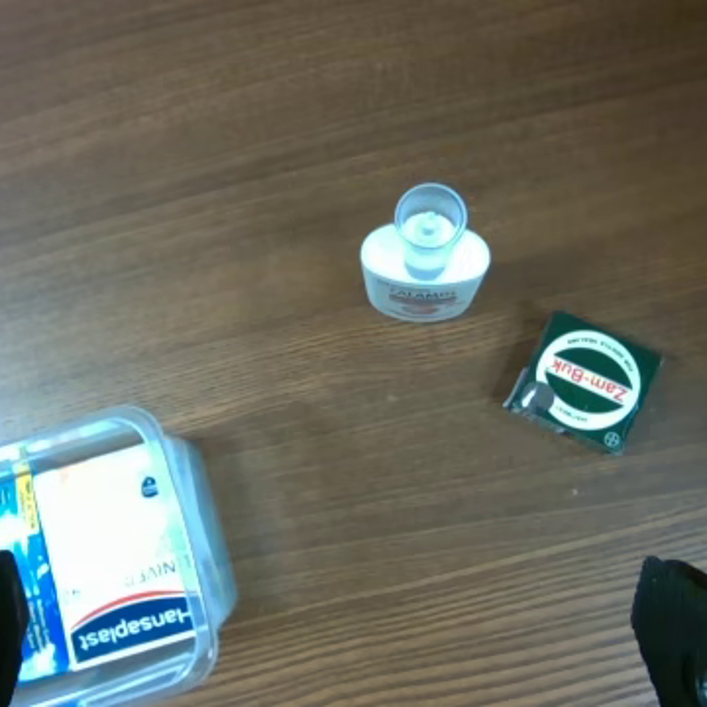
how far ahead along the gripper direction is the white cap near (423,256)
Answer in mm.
207 mm
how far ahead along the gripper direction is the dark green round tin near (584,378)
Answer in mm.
248 mm
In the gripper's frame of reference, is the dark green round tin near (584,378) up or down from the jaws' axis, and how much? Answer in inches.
3.6 in down
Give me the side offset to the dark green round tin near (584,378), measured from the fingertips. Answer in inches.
5.2 in right
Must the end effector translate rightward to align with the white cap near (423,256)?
yes
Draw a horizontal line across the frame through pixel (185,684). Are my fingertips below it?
no
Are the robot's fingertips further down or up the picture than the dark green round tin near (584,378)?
down
